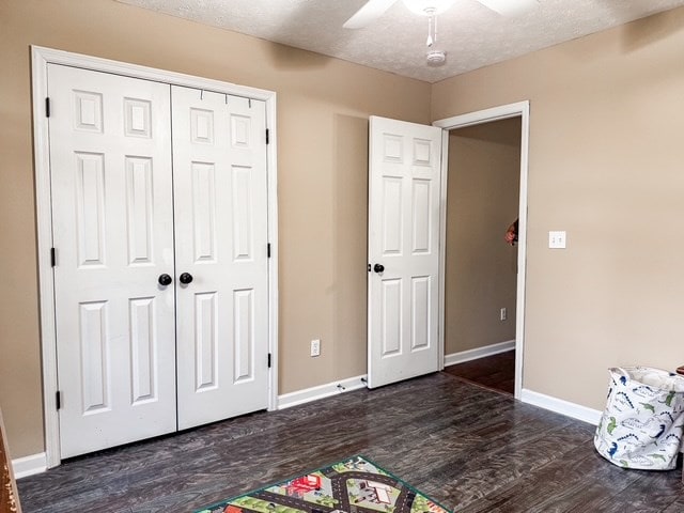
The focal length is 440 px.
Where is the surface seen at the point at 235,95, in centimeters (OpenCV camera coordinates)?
(-67, -101, 278)

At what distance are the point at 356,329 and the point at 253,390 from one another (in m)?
0.91

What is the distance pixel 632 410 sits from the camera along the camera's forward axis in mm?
2320

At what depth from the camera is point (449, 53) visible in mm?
3129

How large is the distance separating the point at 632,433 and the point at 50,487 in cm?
294

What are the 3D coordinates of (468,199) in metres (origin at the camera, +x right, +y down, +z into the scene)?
(1.15, -0.52, 4.03)

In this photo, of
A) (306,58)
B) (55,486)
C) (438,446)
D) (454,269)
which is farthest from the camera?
(454,269)

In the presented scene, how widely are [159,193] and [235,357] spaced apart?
44.3 inches

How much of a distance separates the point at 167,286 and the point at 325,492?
56.1 inches

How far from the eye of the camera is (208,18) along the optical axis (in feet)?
8.49

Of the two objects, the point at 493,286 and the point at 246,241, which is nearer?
the point at 246,241

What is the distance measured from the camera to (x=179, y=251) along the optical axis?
2.63 m

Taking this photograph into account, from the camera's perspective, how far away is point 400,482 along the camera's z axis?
86.4 inches

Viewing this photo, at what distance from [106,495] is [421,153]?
301 cm

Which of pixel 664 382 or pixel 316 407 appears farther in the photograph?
pixel 316 407

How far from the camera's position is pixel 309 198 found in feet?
10.3

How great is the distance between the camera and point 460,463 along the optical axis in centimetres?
238

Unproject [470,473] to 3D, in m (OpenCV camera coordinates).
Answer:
(0.66, 1.12, 2.27)

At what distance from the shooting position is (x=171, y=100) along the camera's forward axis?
256 centimetres

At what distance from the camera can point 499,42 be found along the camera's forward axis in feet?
9.59

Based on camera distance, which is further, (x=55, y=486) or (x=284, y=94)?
(x=284, y=94)

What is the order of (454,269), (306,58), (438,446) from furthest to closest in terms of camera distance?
1. (454,269)
2. (306,58)
3. (438,446)

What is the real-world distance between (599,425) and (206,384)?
233 cm
